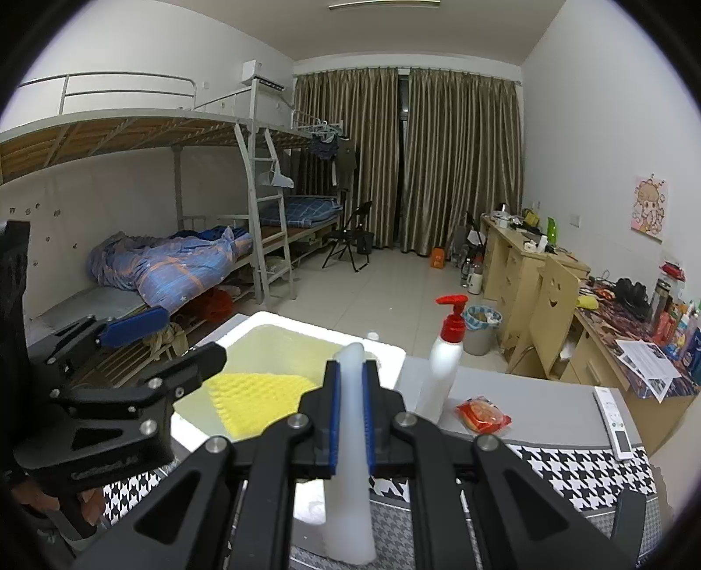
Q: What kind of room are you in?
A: A dorm room with bunk beds
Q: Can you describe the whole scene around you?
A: In front of me is a grey table with a white basin, a pump bottle, a small packet and a white remote control. Behind it, metal bunk beds with blue bedding stand on the left and cluttered wooden desks line the right wall. Long striped curtains hang at the far end of the tiled room.
Q: How far is the red snack packet at (482, 414) from the spot at (381, 464)? Roughly is fine.
A: about 35 centimetres
Q: Depth estimate for the white pump bottle at (443, 364), please. Roughly is fine.
A: about 28 centimetres
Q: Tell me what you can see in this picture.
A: I see a gripper over a table with a white basin holding a yellow cloth, a white bottle with a red pump and a red snack packet, in a room with bunk beds and desks.
Q: Give the depth of the grey table at (526, 403) relative to the camera. Roughly is fine.
A: about 37 centimetres
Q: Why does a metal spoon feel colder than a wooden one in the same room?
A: Metal conducts heat away from your hand faster than wood does.
